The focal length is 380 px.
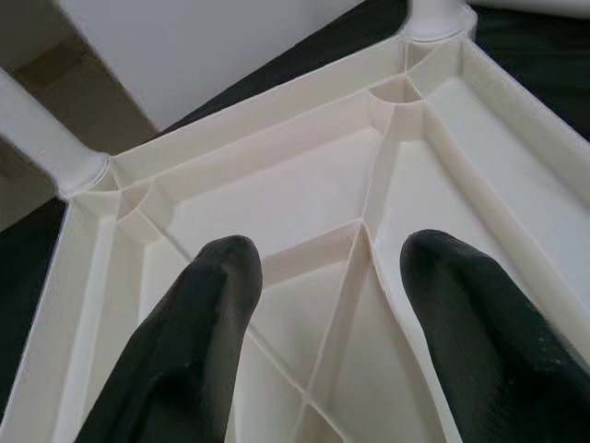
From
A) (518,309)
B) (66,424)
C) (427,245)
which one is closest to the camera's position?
(518,309)

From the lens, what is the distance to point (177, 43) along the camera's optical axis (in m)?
0.43

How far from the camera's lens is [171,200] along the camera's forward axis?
0.26 meters

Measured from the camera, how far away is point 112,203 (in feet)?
0.81

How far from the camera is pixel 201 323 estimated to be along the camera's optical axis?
0.204ft

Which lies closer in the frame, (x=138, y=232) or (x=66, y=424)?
(x=66, y=424)

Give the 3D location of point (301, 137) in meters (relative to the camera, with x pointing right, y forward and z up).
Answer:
(0.002, 0.237, 0.054)

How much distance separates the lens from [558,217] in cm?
15.1

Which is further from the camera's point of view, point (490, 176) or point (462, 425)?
point (490, 176)

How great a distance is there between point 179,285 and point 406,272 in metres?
0.06

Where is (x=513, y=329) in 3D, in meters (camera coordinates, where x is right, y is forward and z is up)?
(0.034, 0.059, -0.017)

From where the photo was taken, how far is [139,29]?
41.4 cm

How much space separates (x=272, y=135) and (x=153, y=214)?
0.311ft

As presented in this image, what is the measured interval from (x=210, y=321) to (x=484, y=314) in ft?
0.15

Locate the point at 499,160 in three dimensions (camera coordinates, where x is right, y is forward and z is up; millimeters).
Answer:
(96, 177, 30)

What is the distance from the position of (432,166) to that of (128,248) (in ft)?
0.63

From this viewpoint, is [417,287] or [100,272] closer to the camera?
[417,287]

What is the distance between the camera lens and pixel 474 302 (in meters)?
0.07

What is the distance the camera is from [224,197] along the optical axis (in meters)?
0.25

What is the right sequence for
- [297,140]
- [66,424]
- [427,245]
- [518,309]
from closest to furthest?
[518,309]
[427,245]
[66,424]
[297,140]

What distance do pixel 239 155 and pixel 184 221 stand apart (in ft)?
0.19

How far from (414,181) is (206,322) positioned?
16.0 cm

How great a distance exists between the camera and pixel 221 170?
9.83 inches
